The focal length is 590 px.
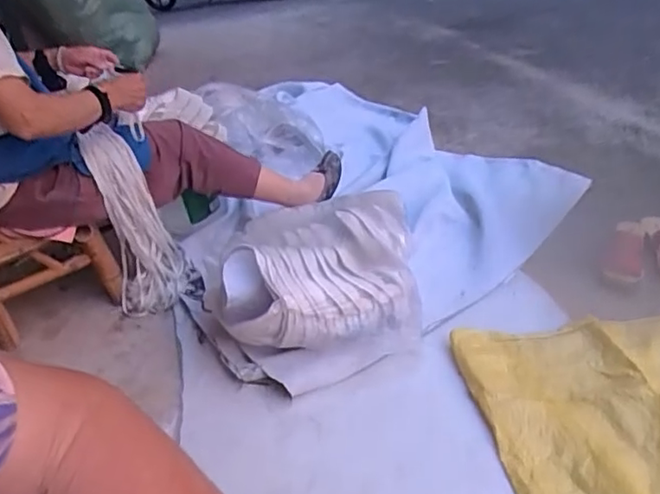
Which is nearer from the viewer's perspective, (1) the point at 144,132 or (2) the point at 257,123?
(1) the point at 144,132

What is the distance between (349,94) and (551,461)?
171.1cm

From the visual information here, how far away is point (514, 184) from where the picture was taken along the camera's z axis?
1.721 meters

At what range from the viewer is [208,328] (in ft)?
4.208

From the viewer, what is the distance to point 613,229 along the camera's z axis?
1360 mm

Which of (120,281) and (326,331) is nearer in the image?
(326,331)

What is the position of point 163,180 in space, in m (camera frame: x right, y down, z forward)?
(-0.408, -0.162, 1.452)

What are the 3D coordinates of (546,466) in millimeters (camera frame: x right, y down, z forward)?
(324, 330, 890)

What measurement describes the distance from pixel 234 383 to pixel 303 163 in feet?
2.751

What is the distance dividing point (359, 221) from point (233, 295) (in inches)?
11.66

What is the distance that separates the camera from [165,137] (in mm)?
1390

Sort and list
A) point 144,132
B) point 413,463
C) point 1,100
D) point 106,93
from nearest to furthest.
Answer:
point 413,463 < point 1,100 < point 106,93 < point 144,132

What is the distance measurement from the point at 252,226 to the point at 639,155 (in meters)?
1.215

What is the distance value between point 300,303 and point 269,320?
6.5cm

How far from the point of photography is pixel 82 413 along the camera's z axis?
0.918 feet

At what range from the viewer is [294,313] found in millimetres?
1054

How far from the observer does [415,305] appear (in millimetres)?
1118

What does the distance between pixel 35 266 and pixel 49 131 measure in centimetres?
34.2

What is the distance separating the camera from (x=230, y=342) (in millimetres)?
1196

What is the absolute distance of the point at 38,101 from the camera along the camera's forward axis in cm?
112.6

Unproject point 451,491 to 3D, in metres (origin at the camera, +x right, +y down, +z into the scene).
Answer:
(0.184, 0.372, 0.902)

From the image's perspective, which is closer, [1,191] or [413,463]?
[413,463]

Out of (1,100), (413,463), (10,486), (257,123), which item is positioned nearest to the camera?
(10,486)
